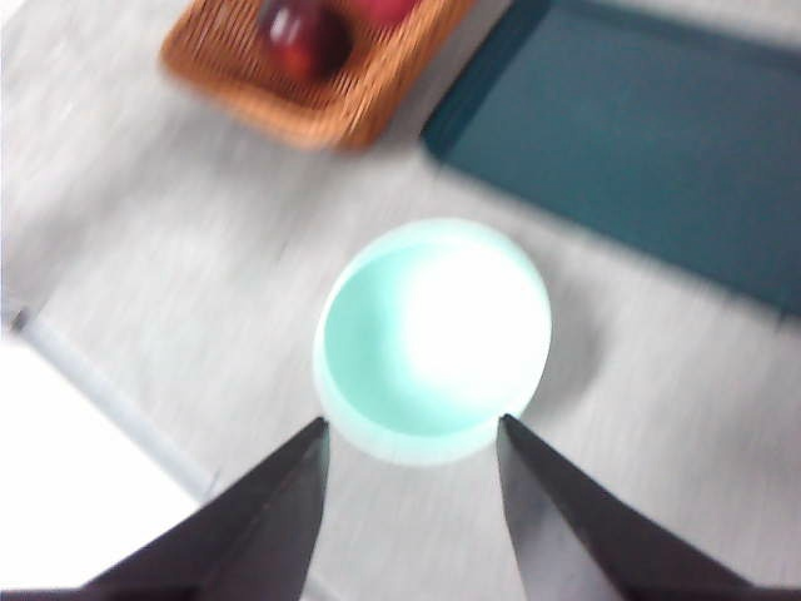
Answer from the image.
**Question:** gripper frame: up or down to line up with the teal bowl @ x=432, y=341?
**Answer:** down

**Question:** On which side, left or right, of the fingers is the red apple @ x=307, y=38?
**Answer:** left

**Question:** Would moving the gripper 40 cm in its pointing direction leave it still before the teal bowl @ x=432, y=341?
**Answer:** nope

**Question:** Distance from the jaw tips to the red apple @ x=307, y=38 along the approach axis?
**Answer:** 33 cm

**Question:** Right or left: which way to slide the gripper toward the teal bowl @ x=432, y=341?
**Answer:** right

